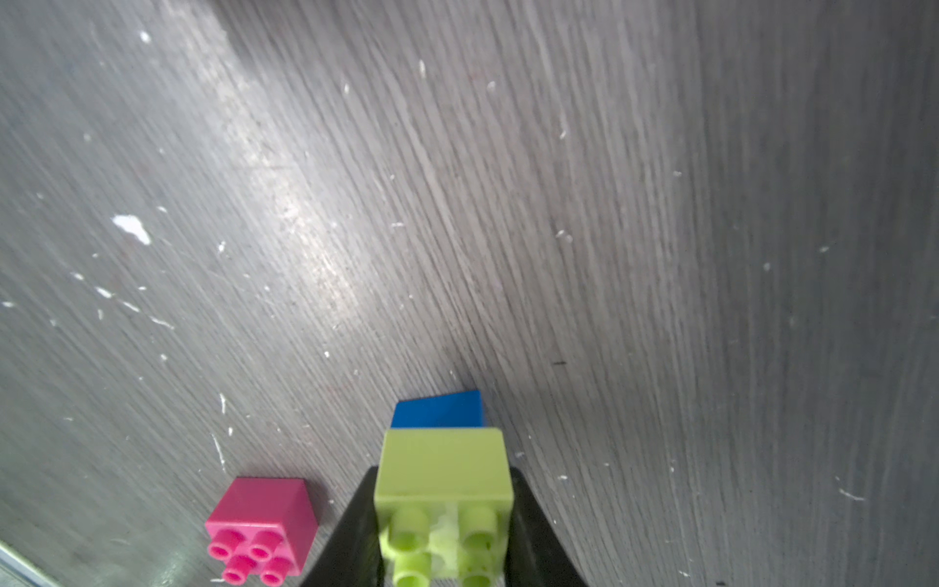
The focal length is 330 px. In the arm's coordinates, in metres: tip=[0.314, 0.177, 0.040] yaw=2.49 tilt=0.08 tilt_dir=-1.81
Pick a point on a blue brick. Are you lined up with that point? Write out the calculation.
Blue brick: pixel (455, 410)
Spot straight below the gripper: (454, 483)
Gap right in the image ≈ 0.000 m
Gap up in the image ≈ 0.005 m
Image right, in the arm's axes = (cos(yaw), sin(yaw)) = (cos(2.49), sin(2.49)) = (-0.795, 0.606)
Image up, in the arm's axes = (-sin(yaw), cos(yaw)) = (-0.606, -0.795)
Move = gap right × image right + gap up × image up = 0.000 × (-0.795, 0.606) + 0.005 × (-0.606, -0.795) = (-0.003, -0.004) m
Goal = tip + move = (0.314, 0.177) + (-0.003, -0.004) = (0.311, 0.173) m
Distance to move = √((-0.003)² + (-0.004)²) = 0.005 m
Lined up (within 0.02 m)? 0.005 < 0.02, so yes
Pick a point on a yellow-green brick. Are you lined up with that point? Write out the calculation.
Yellow-green brick: pixel (445, 484)
Spot straight below the gripper: (454, 483)
Gap right in the image ≈ -0.001 m
Gap up in the image ≈ 0.013 m
Image right, in the arm's axes = (cos(yaw), sin(yaw)) = (cos(2.49), sin(2.49)) = (-0.795, 0.606)
Image up, in the arm's axes = (-sin(yaw), cos(yaw)) = (-0.606, -0.795)
Move = gap right × image right + gap up × image up = -0.001 × (-0.795, 0.606) + 0.013 × (-0.606, -0.795) = (-0.007, -0.011) m
Goal = tip + move = (0.314, 0.177) + (-0.007, -0.011) = (0.307, 0.166) m
Distance to move = √((-0.007)² + (-0.011)²) = 0.013 m
Lined up (within 0.02 m)? 0.013 < 0.02, so yes
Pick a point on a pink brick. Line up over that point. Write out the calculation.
Pink brick: pixel (262, 524)
Spot straight below the gripper: (454, 483)
Gap right in the image ≈ -0.074 m
Gap up in the image ≈ -0.043 m
Image right, in the arm's axes = (cos(yaw), sin(yaw)) = (cos(2.49), sin(2.49)) = (-0.795, 0.606)
Image up, in the arm's axes = (-sin(yaw), cos(yaw)) = (-0.606, -0.795)
Move = gap right × image right + gap up × image up = -0.074 × (-0.795, 0.606) + (-0.043) × (-0.606, -0.795) = (0.085, -0.011) m
Goal = tip + move = (0.314, 0.177) + (0.085, -0.011) = (0.399, 0.166) m
Distance to move = √(0.085² + (-0.011)²) = 0.086 m
Already lined up (within 0.02 m)? 0.086 ≥ 0.02, so no
